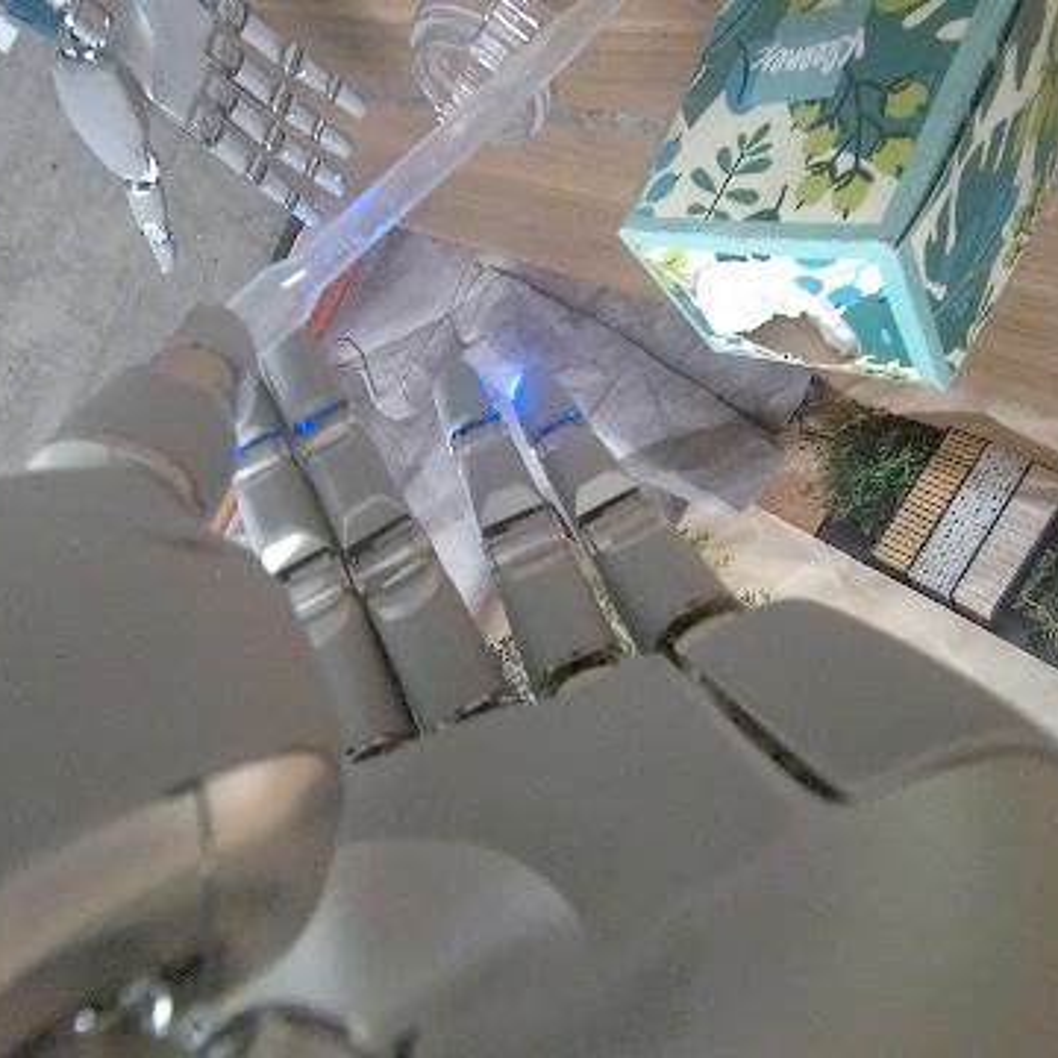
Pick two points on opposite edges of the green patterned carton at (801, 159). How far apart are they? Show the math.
Physical span ≈ 14.5 cm
Opposite edges: (669, 137), (1040, 199)
Span in pixels = √((1040 − 669)² + (199 − 137)²) = 376 px
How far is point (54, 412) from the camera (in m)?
0.881
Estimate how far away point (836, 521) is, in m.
0.555
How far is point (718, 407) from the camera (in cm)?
64.5
